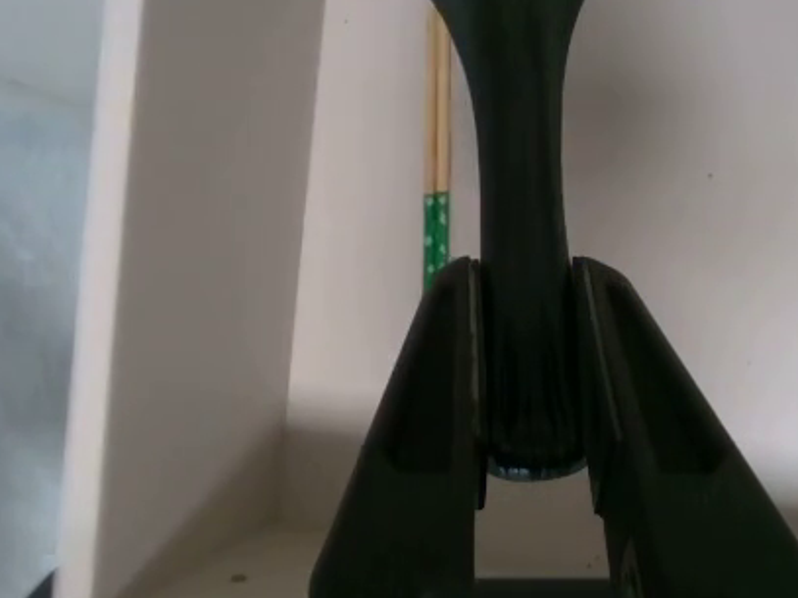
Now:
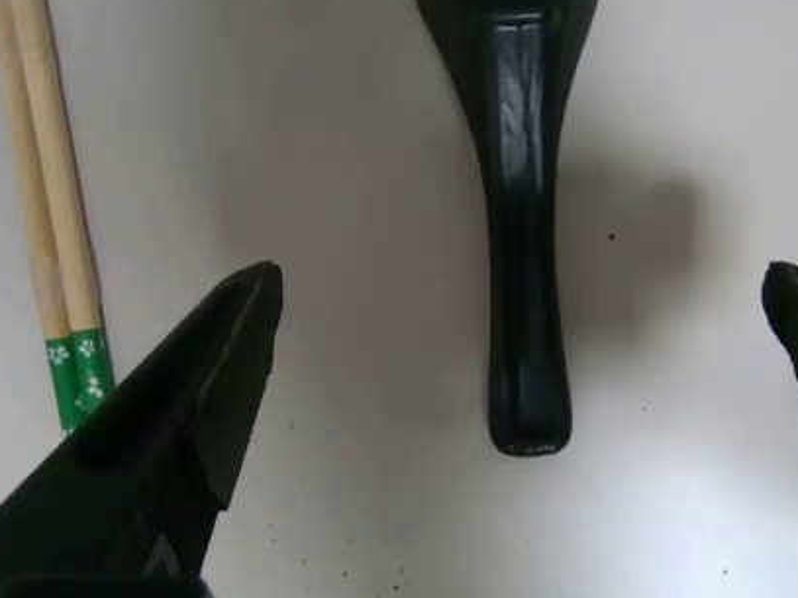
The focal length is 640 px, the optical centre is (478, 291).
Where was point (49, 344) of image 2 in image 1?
[426, 196]
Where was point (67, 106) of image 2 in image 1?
[453, 89]
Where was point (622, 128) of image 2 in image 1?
[723, 125]
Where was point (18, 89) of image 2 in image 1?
[435, 79]
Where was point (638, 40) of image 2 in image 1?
[738, 81]
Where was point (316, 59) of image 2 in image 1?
[574, 77]
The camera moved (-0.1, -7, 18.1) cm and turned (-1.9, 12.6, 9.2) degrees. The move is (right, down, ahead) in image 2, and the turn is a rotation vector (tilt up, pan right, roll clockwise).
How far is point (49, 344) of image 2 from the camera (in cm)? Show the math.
In image 1: (426, 196)
Lens distortion: small
Corrected for the turn = (426, 196) rotated by (1.9, -12.6, -9.2) degrees = (262, 191)
Parallax in x = 262 - 49 = 213 px
Pixels from centre = 262 - 478 = -216 px
Depth = (focal length * move right - pixels from centre * move ahead) / parallax = (640 * (-0.1) - (-216) * 18.1) / 213 = (-64 - (-3909.6)) / 213 = 3845.6 / 213 = 18.1 cm
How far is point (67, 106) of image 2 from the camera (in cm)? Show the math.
In image 1: (453, 89)
Lens distortion: small
Corrected for the turn = (453, 89) rotated by (1.9, -12.6, -9.2) degrees = (272, 76)
Parallax in x = 272 - 67 = 205 px
Pixels from centre = 272 - 478 = -206 px
Depth = (focal length * move right - pixels from centre * move ahead) / parallax = (640 * (-0.1) - (-206) * 18.1) / 205 = (-64 - (-3728.6)) / 205 = 3664.6 / 205 = 17.9 cm
